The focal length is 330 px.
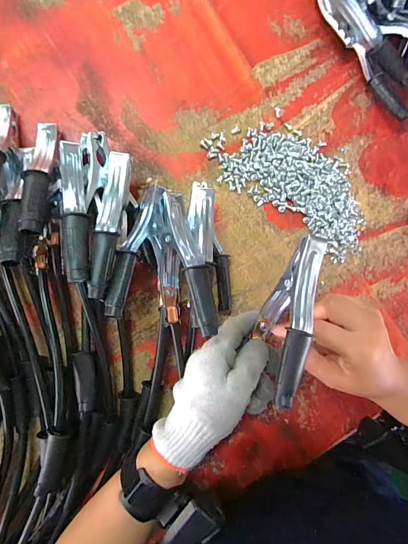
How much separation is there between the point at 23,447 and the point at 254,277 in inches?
12.40

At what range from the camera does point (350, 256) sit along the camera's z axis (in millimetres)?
404

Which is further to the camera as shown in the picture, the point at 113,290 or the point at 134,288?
the point at 134,288

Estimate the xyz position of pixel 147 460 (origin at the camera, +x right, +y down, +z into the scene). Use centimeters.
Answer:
(-5.3, 17.5, 30.6)

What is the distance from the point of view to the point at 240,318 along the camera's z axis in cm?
32.3

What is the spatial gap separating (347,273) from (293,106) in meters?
0.214

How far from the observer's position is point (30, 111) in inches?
14.34

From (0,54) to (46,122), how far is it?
3.51 inches

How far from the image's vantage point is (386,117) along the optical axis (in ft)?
1.328

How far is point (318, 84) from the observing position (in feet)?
1.317

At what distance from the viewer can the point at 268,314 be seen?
329 millimetres

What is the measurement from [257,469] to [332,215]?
12.62 inches

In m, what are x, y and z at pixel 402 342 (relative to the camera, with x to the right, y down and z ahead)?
(0.250, 0.089, 0.413)

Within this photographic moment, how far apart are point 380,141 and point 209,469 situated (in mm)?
451

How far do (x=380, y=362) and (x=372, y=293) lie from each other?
5.91 inches

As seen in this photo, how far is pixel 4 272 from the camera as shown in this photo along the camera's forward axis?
347 mm

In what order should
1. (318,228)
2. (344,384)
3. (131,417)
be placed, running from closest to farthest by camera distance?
(344,384) < (131,417) < (318,228)

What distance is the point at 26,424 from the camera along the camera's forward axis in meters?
0.353

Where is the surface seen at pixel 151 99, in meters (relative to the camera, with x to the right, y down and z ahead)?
(-0.061, -0.200, 0.380)

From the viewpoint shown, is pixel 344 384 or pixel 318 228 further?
pixel 318 228

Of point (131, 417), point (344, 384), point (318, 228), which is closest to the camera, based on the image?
point (344, 384)

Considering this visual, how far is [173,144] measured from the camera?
0.382 m
